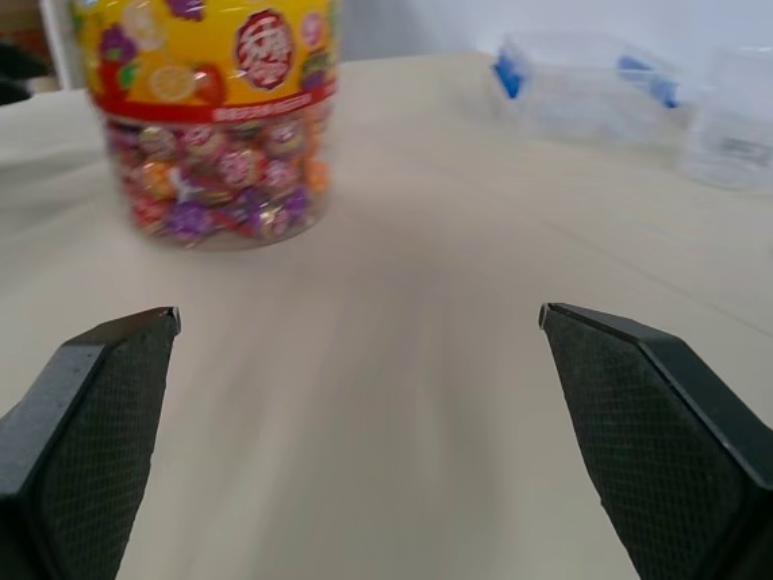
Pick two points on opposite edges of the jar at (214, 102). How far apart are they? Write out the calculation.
Actual size ≈ 12.4 cm
Edges: (93, 102), (330, 102)
Apparent size = 330 - 93 = 237 px
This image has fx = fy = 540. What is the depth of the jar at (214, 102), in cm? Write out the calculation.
Distance from the camera = focal length · actual size / apparent size = 540 · 12.4 / 237 = 28.3 cm
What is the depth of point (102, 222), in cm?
32.1
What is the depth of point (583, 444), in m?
0.087
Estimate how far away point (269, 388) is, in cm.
21.3
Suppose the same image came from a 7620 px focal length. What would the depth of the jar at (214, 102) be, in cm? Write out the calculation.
Distance from the camera = focal length · actual size / apparent size = 7620 · 12.4 / 237 = 398.7 cm
